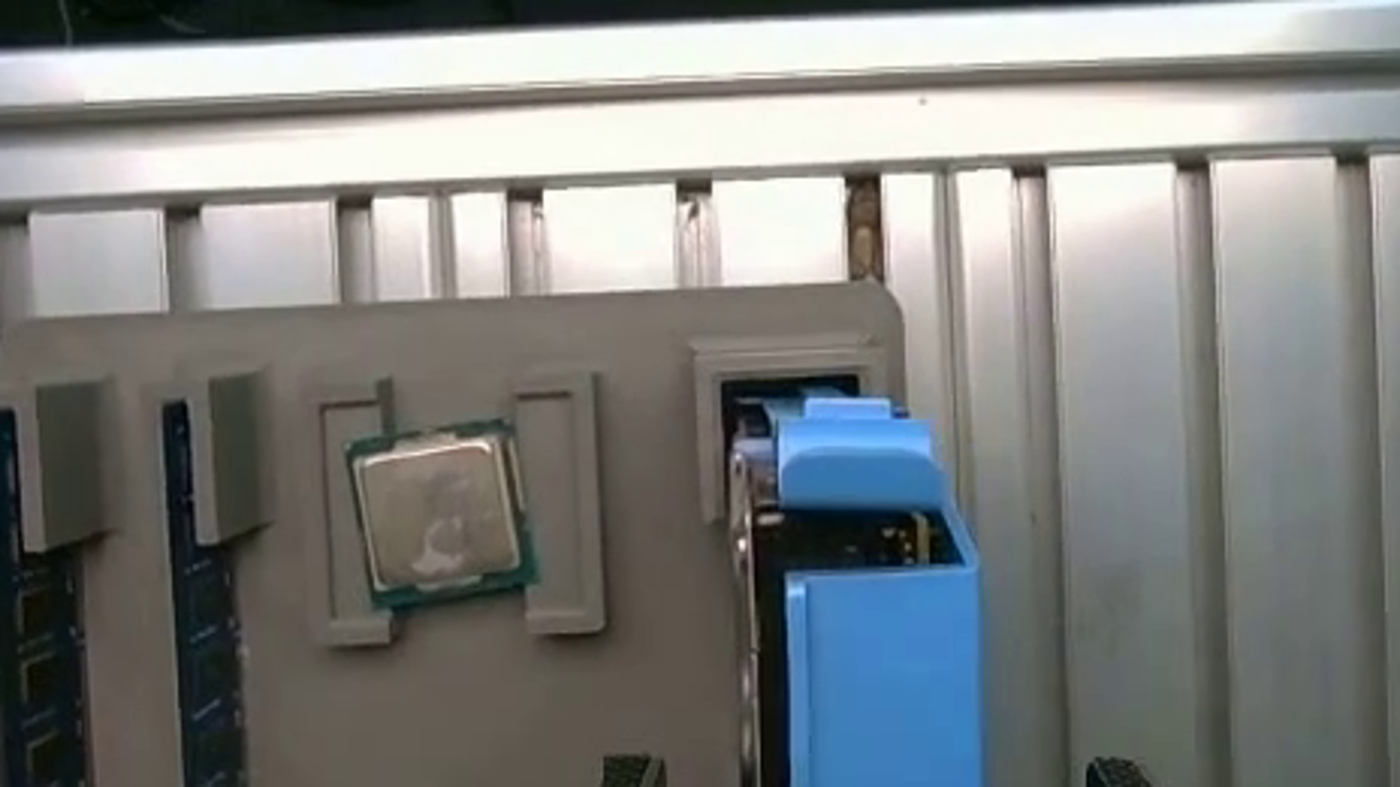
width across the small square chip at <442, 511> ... 3.5 centimeters.
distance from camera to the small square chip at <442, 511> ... 25.9 centimeters.
